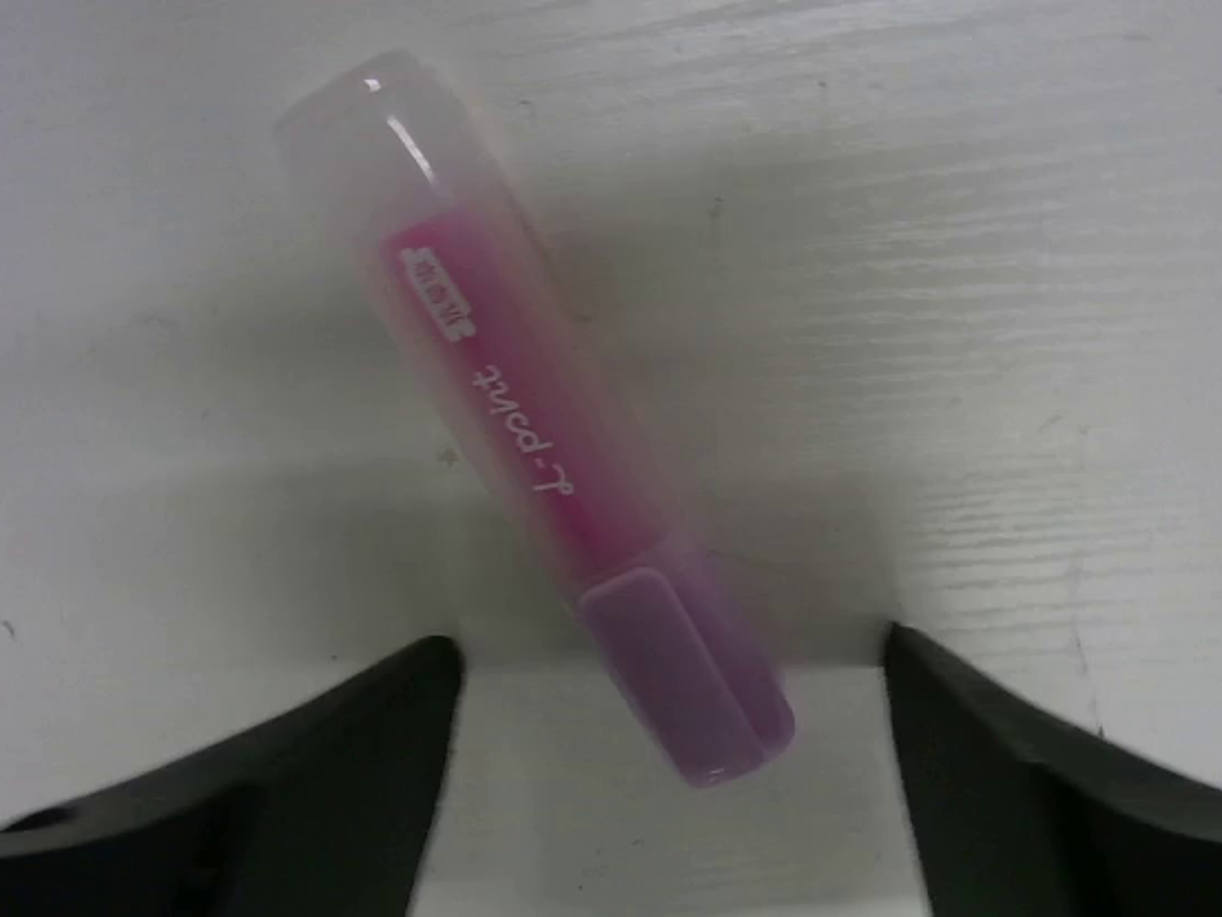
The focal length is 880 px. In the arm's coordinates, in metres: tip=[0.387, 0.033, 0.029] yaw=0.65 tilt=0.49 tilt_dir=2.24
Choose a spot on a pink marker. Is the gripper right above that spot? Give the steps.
Pink marker: pixel (384, 156)
Going straight down, the gripper lands at: (671, 651)
Gap right in the image ≈ -0.036 m
Gap up in the image ≈ 0.079 m
Image right, in the arm's axes = (cos(yaw), sin(yaw)) = (cos(0.65), sin(0.65)) = (0.796, 0.605)
Image up, in the arm's axes = (-sin(yaw), cos(yaw)) = (-0.605, 0.796)
Move = gap right × image right + gap up × image up = -0.036 × (0.796, 0.605) + 0.079 × (-0.605, 0.796) = (-0.076, 0.041) m
New position = tip + move = (0.387, 0.033) + (-0.076, 0.041) = (0.311, 0.074) m
Length of the move = √((-0.076)² + 0.041²) = 0.086 m
Lined up (within 0.02 m)? 0.086 ≥ 0.02, so no
